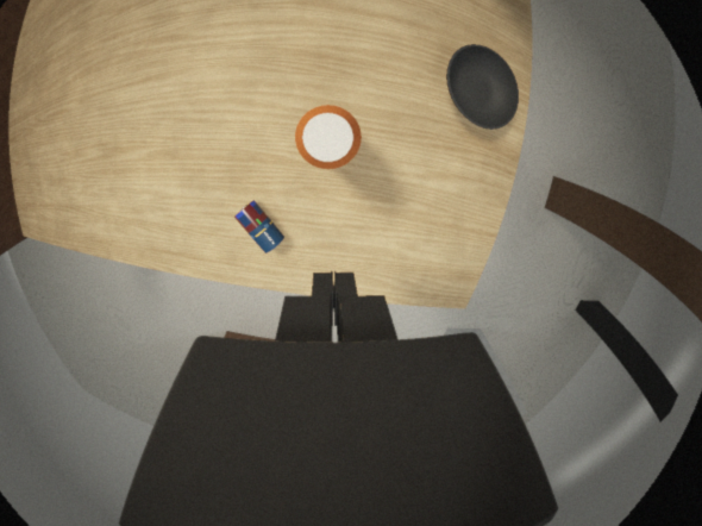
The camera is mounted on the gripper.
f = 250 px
Tell me the end-effector-frame translation to the bottle.
Answer:
left: 0.3 cm / up: 7.4 cm / forward: 4.7 cm
Relative move from jaws to the bowl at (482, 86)?
Answer:
right: 19.4 cm / up: 16.2 cm / forward: 18.5 cm
The battery sideways from the fingers: how far?
Answer:
left: 8.1 cm
What's the sideways correction so the jaws line up with pixel (151, 132)?
Answer:
left: 24.3 cm
How far sideways must you move the gripper to be aligned with pixel (442, 200)?
Answer:
right: 14.8 cm
Along the direction of approach, how far does the battery lie ahead of the tips?
Answer:
16.1 cm
